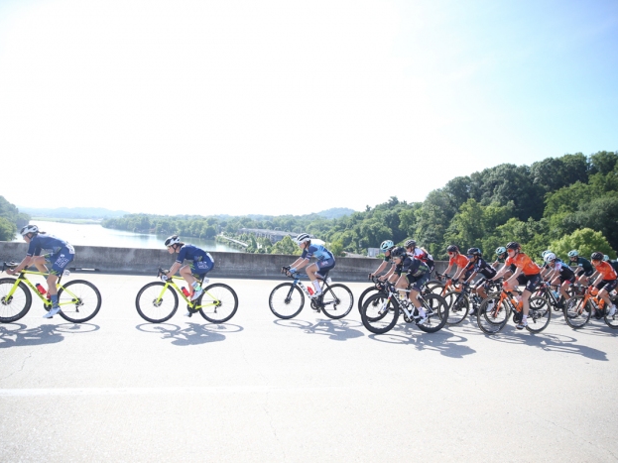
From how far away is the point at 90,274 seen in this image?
12979 millimetres

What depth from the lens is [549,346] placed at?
7.33 meters

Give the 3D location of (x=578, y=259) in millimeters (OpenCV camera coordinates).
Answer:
(7082, 728, 10287)

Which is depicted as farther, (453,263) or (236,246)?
(236,246)

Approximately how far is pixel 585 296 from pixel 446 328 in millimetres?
3623

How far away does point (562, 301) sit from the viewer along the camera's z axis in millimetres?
10070

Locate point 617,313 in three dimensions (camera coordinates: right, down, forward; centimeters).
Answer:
(737, 197, 936)

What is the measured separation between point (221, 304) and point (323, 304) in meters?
2.16

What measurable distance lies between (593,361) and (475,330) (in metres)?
2.12

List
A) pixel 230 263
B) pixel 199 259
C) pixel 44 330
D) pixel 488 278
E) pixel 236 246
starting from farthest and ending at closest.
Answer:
pixel 236 246 → pixel 230 263 → pixel 488 278 → pixel 199 259 → pixel 44 330

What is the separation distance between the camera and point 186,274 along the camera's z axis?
297 inches

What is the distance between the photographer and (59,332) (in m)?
6.34

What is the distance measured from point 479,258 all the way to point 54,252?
8985mm

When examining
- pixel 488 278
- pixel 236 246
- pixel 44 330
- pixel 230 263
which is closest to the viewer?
pixel 44 330

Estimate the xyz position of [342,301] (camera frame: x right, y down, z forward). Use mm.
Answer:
(739, 1545, 8623)

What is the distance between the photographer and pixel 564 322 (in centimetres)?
964

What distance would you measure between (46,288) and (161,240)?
50.0 m

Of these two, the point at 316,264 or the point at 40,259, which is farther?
the point at 316,264

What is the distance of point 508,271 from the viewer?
356 inches

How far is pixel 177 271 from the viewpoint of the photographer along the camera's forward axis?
24.4 feet

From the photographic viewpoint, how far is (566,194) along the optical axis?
228 ft

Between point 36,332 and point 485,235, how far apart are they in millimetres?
80443

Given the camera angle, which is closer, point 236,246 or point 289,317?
point 289,317
